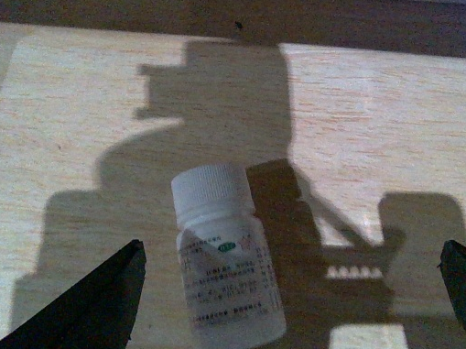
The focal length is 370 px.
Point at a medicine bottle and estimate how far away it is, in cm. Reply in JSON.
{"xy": [233, 299], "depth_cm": 10.4}
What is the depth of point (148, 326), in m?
0.130
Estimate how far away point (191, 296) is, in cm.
10.9
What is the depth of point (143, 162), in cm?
15.0
